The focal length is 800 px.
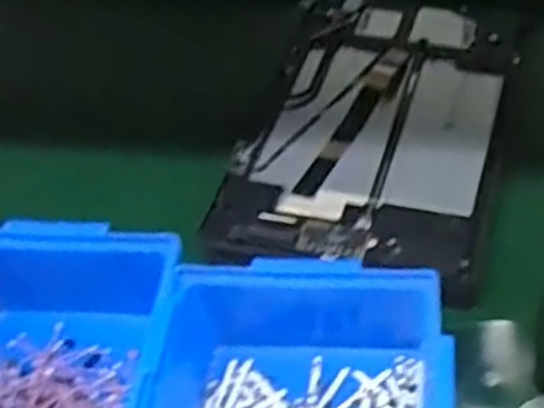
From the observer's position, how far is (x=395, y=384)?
0.386 meters

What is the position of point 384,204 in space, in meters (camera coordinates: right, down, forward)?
(0.065, 0.000, 0.451)

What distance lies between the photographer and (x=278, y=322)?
41.3cm

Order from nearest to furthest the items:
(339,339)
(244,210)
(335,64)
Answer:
(339,339) < (244,210) < (335,64)

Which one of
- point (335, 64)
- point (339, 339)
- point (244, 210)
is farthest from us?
point (335, 64)

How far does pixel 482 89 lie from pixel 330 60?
0.340 feet

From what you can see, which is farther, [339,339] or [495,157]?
[495,157]

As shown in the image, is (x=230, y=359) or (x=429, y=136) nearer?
(x=230, y=359)

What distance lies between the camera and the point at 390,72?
0.521 meters

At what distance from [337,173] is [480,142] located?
0.090 m

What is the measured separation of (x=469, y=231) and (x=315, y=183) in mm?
95

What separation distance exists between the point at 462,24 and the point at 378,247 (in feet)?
0.670

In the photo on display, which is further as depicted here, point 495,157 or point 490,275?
point 495,157

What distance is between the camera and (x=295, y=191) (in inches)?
18.31

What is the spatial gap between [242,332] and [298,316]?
0.029m

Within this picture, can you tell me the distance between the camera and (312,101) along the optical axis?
51.9 cm

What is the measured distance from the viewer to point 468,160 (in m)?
0.469

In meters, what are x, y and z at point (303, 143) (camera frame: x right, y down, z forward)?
(0.022, -0.036, 0.495)

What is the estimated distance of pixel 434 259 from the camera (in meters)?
0.418

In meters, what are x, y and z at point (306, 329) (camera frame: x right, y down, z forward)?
(0.019, 0.064, 0.411)

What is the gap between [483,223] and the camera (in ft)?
1.429

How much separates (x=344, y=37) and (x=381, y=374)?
0.839 ft

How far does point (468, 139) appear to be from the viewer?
484mm
